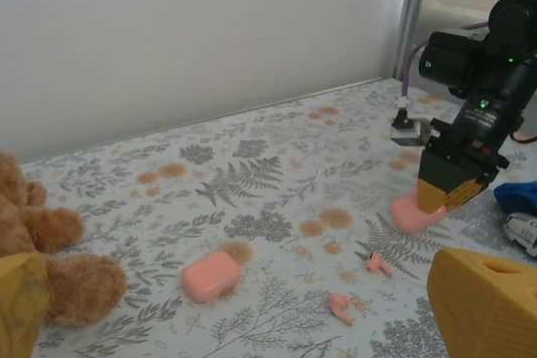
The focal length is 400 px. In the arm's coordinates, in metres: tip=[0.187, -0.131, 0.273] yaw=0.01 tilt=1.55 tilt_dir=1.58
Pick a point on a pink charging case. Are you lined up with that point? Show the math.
Pink charging case: pixel (207, 277)
Spot straight below the gripper: below the picture
Error right in the picture ≈ -0.028 m
Error up in the picture ≈ 0.224 m
Picture right, in the arm's axes = (cos(yaw), sin(yaw)) = (cos(0.01), sin(0.01)) = (1.000, 0.010)
Picture up, in the arm's axes = (-sin(yaw), cos(yaw)) = (-0.010, 1.000)
Move = error right · picture right + error up · picture up = -0.028 · (1.000, 0.010) + 0.224 · (-0.010, 1.000) = (-0.030, 0.224) m
Goal = tip + move = (0.187, -0.131) + (-0.030, 0.224) = (0.157, 0.093) m
Length of the move = √((-0.030)² + 0.224²) = 0.226 m
Lined up (within 0.02 m)? 0.226 ≥ 0.02, so no
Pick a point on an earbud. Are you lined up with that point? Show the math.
Earbud: pixel (339, 302)
Spot straight below the gripper: below the picture
Error right in the picture ≈ 0.103 m
Error up in the picture ≈ 0.201 m
Picture right, in the arm's axes = (cos(yaw), sin(yaw)) = (cos(0.01), sin(0.01)) = (1.000, 0.010)
Picture up, in the arm's axes = (-sin(yaw), cos(yaw)) = (-0.010, 1.000)
Move = error right · picture right + error up · picture up = 0.103 · (1.000, 0.010) + 0.201 · (-0.010, 1.000) = (0.101, 0.202) m
Goal = tip + move = (0.187, -0.131) + (0.101, 0.202) = (0.288, 0.071) m
Length of the move = √(0.101² + 0.202²) = 0.226 m
Lined up (within 0.02 m)? 0.226 ≥ 0.02, so no
